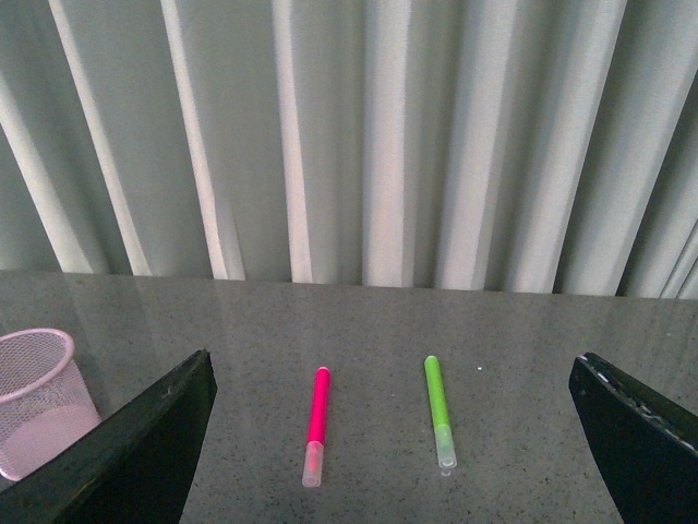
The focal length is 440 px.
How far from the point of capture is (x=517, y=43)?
46.0cm

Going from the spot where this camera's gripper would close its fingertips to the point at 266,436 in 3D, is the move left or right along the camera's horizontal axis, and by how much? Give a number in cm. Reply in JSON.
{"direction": "left", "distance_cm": 8.6}

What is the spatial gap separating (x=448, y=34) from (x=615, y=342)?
1.381ft

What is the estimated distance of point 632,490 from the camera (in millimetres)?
80

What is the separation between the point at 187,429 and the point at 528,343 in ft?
1.68

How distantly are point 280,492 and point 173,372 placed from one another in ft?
1.04

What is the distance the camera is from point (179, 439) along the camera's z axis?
3.31 inches

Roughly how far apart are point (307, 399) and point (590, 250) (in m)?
0.43

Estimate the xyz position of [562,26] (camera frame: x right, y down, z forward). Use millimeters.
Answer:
(236, -267, 477)

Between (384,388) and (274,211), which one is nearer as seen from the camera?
(384,388)

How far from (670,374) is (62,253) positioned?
838mm

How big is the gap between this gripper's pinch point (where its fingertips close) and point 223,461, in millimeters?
343

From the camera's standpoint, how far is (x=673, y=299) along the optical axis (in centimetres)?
60.4

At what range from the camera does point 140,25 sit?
0.51 m

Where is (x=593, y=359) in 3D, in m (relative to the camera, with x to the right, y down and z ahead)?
(0.052, 0.020, 0.092)

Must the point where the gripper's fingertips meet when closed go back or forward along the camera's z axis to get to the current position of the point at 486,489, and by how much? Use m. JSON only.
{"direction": "forward", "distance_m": 0.257}

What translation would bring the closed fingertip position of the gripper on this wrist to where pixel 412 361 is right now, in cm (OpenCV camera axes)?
(6.4, 8.6, 39.6)

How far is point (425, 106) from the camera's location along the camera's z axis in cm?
53.5

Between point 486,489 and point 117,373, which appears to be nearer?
point 486,489

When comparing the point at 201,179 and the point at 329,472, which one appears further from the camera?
the point at 201,179

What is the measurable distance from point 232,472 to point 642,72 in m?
0.59

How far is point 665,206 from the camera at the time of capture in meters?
0.55

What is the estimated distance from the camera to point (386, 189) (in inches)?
22.30

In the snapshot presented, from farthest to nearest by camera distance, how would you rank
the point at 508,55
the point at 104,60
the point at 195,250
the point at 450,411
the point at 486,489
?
the point at 195,250 → the point at 104,60 → the point at 508,55 → the point at 450,411 → the point at 486,489

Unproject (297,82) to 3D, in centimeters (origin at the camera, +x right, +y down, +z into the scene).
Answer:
(-6.0, -21.1, 49.3)

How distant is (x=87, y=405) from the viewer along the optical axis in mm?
381

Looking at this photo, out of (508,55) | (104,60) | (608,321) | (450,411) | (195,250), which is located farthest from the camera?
(195,250)
